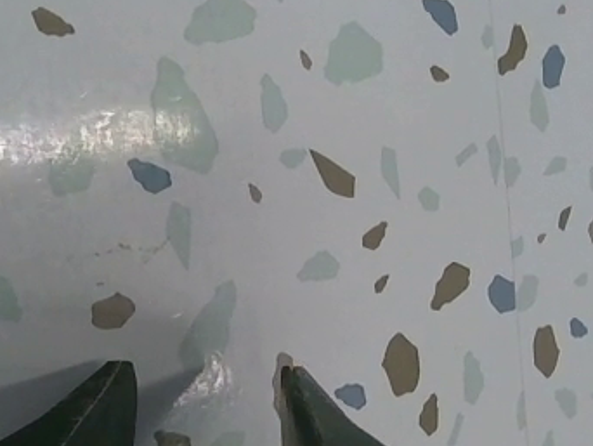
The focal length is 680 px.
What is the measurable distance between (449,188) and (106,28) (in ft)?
0.38

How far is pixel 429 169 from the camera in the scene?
20.6 centimetres

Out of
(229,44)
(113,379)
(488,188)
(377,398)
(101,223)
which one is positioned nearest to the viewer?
(113,379)

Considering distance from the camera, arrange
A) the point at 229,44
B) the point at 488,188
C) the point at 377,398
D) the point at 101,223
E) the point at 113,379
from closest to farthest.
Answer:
the point at 113,379, the point at 101,223, the point at 229,44, the point at 377,398, the point at 488,188

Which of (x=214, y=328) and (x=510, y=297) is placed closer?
(x=214, y=328)

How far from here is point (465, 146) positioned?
8.52 inches

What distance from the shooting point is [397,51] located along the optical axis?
7.83 inches

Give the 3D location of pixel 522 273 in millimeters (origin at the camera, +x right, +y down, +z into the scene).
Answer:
(76, 17, 235)

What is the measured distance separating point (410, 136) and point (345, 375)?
0.235 ft

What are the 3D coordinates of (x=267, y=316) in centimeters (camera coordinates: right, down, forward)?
(-0.7, 2.4, 17.1)

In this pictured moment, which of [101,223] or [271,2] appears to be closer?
[101,223]

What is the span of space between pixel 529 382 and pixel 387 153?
0.10 meters

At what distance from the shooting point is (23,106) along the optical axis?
0.14 m

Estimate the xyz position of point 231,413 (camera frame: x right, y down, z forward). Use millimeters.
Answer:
(-16, 47, 165)

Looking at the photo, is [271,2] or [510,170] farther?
[510,170]

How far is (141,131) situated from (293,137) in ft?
0.14

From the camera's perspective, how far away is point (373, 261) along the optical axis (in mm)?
193

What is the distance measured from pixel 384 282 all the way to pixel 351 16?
0.242 feet

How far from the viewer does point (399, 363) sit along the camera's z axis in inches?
7.85

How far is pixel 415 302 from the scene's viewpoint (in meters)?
0.20

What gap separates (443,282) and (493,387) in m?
0.04

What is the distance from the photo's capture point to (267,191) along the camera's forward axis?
0.563 ft

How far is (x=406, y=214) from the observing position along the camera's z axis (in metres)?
0.20
